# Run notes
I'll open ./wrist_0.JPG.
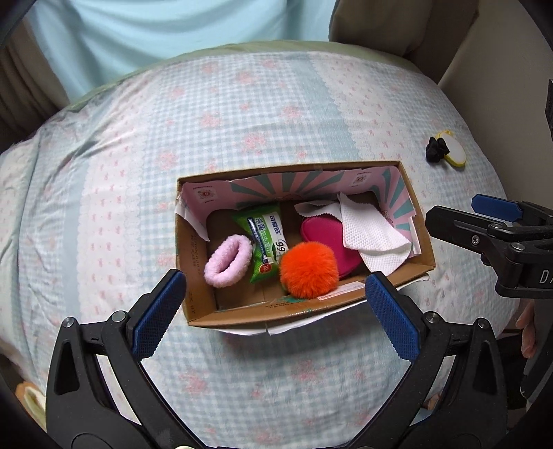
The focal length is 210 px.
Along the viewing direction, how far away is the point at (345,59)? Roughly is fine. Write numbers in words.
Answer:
Twenty inches
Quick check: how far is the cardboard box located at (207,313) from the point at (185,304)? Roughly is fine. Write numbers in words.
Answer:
Two inches
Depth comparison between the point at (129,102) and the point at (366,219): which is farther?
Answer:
The point at (129,102)
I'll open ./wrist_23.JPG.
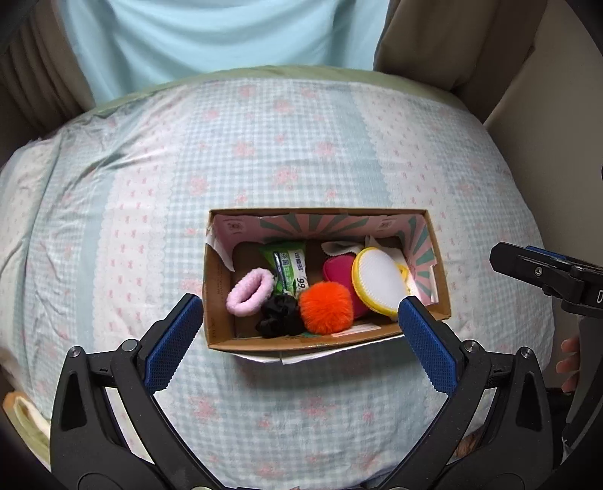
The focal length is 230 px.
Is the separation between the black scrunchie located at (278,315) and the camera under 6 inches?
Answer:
No
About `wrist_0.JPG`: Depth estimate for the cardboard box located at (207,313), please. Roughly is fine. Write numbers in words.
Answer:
Nine inches
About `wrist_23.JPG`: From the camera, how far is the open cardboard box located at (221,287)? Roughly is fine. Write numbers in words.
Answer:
Eleven inches
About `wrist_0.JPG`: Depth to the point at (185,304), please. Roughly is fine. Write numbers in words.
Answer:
Eight inches
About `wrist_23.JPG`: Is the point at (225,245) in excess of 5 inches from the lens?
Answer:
Yes
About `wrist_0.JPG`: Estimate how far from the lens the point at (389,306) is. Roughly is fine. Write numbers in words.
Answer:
Three inches
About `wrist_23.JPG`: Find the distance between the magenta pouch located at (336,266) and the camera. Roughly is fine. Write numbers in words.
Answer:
Thirteen inches
